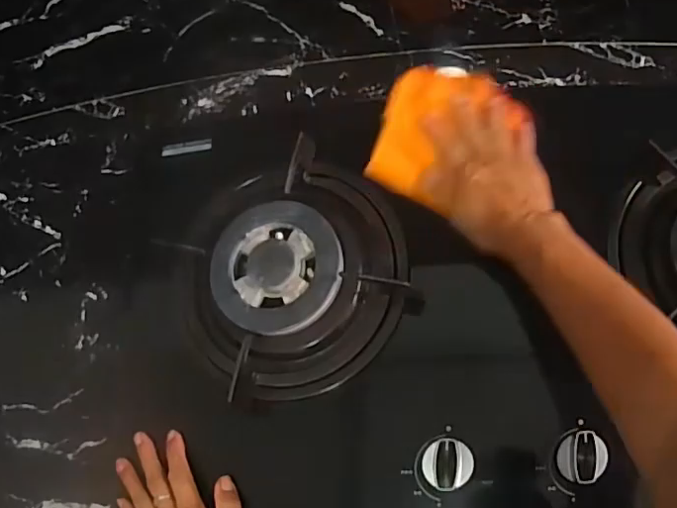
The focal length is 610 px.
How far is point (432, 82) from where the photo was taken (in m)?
0.577

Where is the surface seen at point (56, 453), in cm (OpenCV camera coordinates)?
(-29.8, 20.4, 56.5)

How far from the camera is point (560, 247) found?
0.422 meters

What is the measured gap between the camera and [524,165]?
1.702ft

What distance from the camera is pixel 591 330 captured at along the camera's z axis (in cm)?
36.0

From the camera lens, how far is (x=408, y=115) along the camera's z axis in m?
0.562

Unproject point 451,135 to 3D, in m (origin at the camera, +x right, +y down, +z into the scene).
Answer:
(0.102, -0.109, 0.544)

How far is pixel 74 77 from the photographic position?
0.722 m

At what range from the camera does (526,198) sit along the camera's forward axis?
0.478m

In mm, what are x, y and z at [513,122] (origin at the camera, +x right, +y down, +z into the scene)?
(162, -125, 545)

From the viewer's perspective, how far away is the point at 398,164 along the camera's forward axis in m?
0.538

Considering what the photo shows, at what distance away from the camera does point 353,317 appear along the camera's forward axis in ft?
1.739
